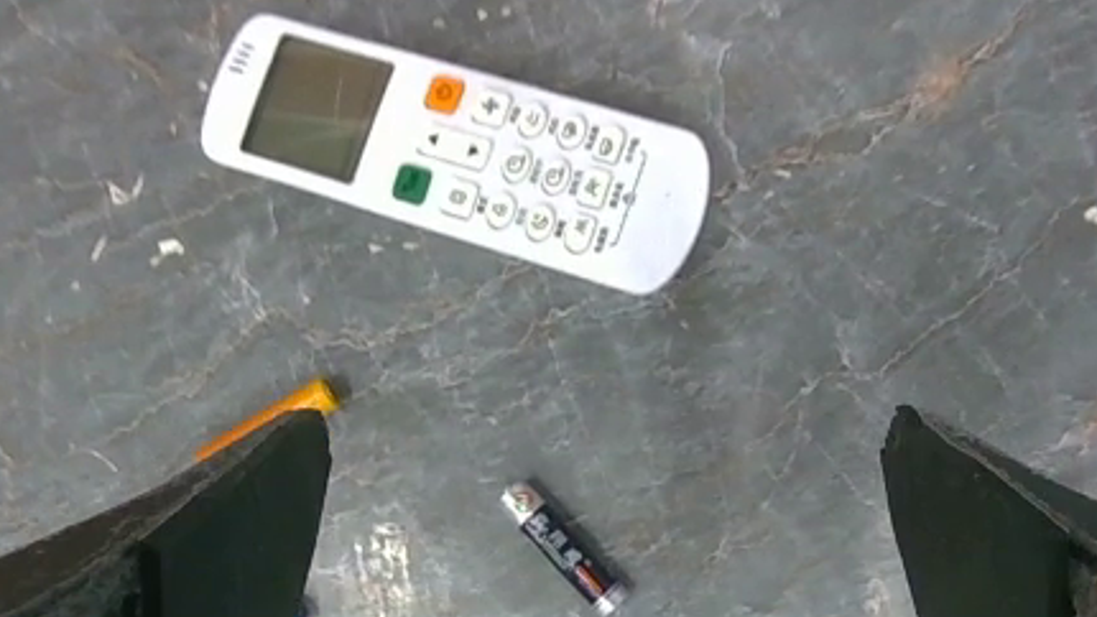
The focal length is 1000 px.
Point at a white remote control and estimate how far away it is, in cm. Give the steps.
Pixel: (559, 182)
Edges: (214, 84), (700, 223)
Apparent size = √((700 - 214)² + (223 - 84)²) = 505 px
Physical size ≈ 14.5 cm
Depth = focal length × physical size / apparent size = 1000 × 14.5 / 505 = 28.7 cm
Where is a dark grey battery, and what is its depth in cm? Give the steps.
Pixel: (544, 523)
Edges: (512, 486), (618, 606)
Apparent size = √((618 - 512)² + (606 - 486)²) = 160 px
Physical size ≈ 4.2 cm
Depth = focal length × physical size / apparent size = 1000 × 4.2 / 160 = 26.2 cm
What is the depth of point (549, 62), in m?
0.296
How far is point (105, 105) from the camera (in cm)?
31.0
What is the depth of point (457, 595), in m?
0.273
